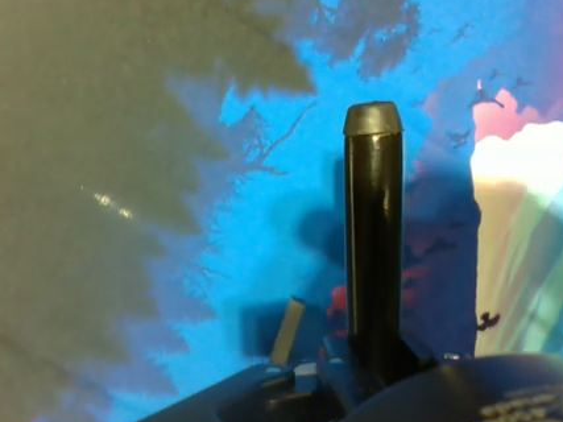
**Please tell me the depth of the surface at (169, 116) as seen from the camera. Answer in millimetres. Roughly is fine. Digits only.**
346

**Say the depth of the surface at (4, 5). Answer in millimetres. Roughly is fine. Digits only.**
333

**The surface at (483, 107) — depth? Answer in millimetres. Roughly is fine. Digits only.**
374

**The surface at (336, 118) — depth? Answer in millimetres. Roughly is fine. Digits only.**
360

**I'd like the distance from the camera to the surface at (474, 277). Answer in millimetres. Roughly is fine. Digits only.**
373

